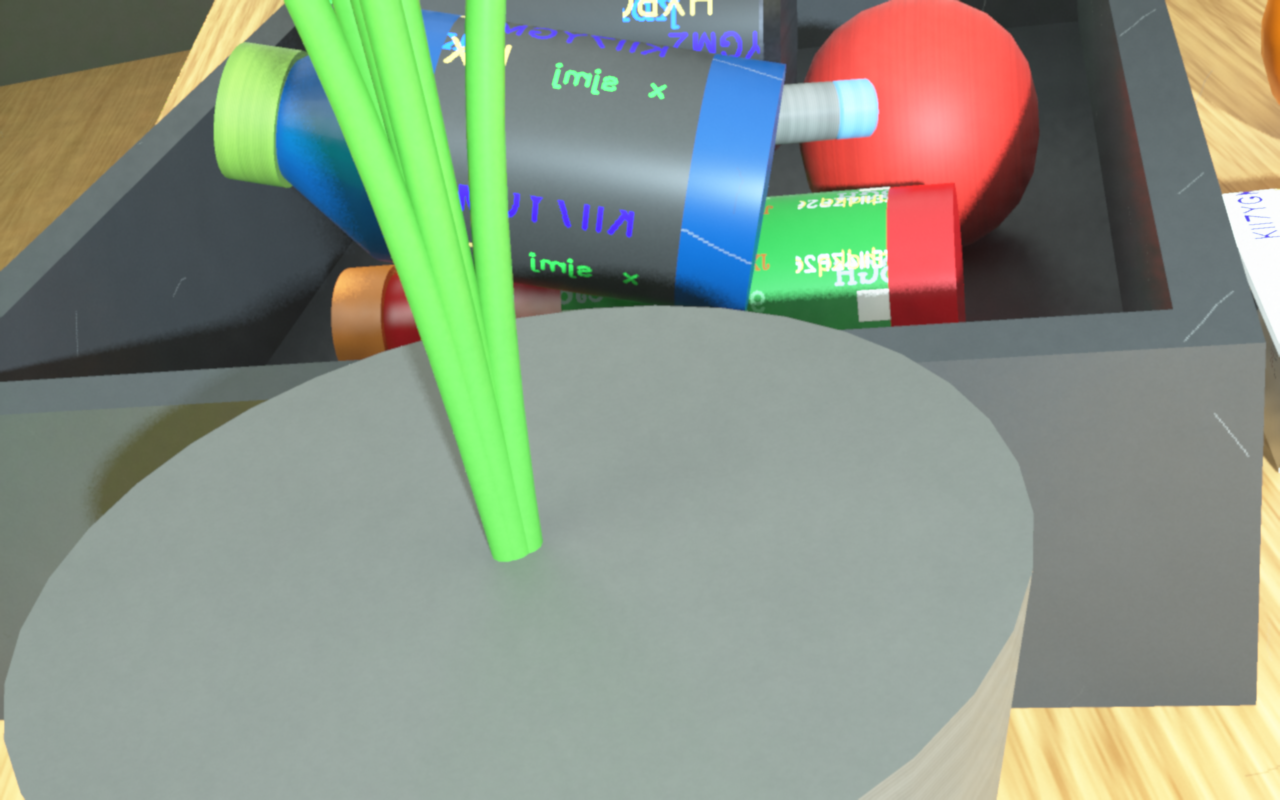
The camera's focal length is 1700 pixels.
- I'd like to know which is nearer the camera: the point at (143, 110) or the point at (514, 116). Reply in plain English.
- Comparing the point at (143, 110) with the point at (514, 116), the nearer to the camera is the point at (514, 116).
- Estimate the camera's range to the bottle at (584, 156). Use inches. Reply in plain English.
- Along the camera's viewing axis, the bottle at (584, 156) is 13.4 inches out.
- nearer the camera? the point at (1135, 364) or the point at (51, 558)
Reply in plain English.
- Depth-wise, of the point at (1135, 364) and the point at (51, 558), the nearer is the point at (1135, 364).
- How far back is the point at (1074, 671) relative to the point at (618, 688), as seen by the camera, in inches? Reply in plain English.
- The depth of the point at (1074, 671) exceeds that of the point at (618, 688) by 5.4 inches.
